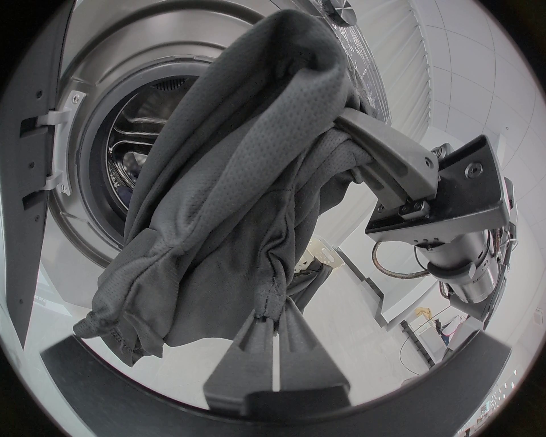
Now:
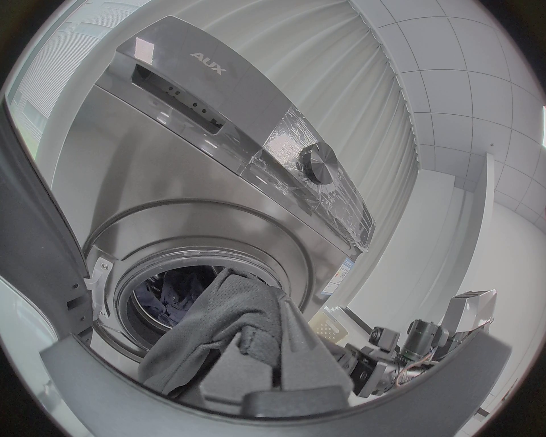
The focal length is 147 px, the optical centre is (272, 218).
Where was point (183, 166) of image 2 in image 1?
out of view
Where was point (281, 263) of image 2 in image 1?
hidden
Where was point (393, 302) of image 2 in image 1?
[383, 249]
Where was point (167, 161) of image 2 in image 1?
out of view
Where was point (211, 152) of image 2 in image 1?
out of view
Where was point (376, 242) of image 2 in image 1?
hidden
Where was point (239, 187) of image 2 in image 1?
out of view
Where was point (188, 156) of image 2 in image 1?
out of view
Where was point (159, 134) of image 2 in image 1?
out of view
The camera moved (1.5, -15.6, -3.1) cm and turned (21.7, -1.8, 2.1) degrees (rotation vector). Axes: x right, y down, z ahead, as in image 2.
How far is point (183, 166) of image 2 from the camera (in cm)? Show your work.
Same point in image 1: out of view, so can't triangulate
Depth ≈ 13.2 cm
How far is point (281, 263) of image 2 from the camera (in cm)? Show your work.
Same point in image 1: hidden, so can't triangulate
Depth ≈ 25.0 cm
